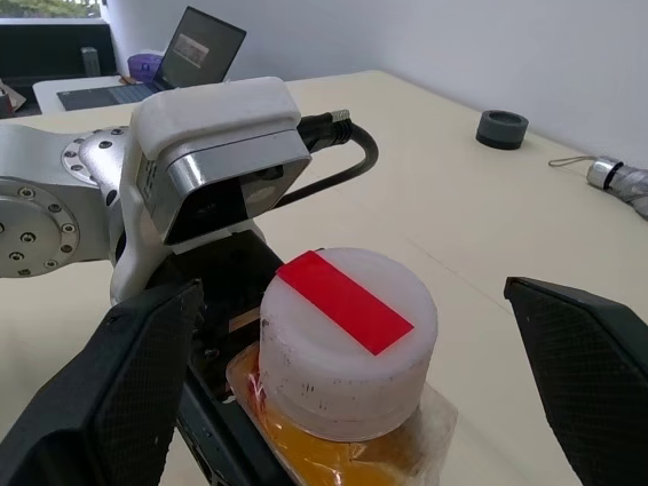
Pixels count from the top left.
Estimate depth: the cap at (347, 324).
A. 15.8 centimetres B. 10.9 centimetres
B.
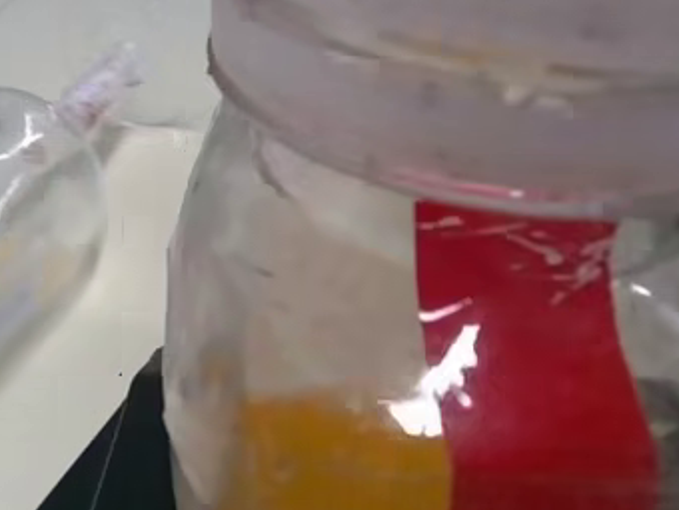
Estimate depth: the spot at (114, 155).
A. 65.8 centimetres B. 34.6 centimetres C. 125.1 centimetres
B.
